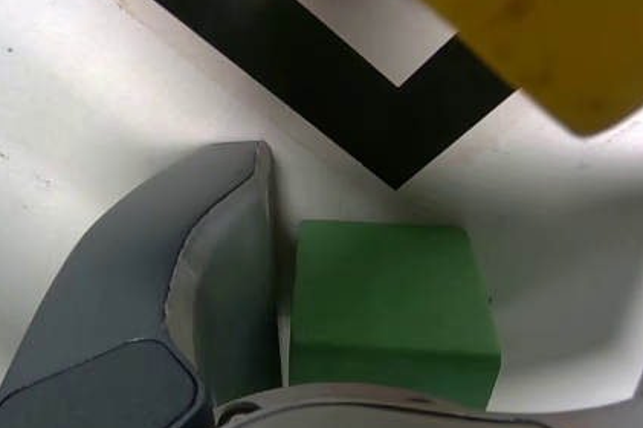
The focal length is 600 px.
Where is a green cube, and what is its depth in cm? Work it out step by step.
Position in the image: (388, 303)
Endpoints: (291, 304), (492, 319)
Size in the image = √((492 − 291)² + (319 − 304)²) = 202 px
Physical size ≈ 3.9 cm
Depth = focal length × physical size / size in the image = 600 × 3.9 / 202 = 11.6 cm
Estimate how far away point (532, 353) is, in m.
0.163
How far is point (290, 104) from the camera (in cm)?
12.7
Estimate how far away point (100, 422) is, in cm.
6.6
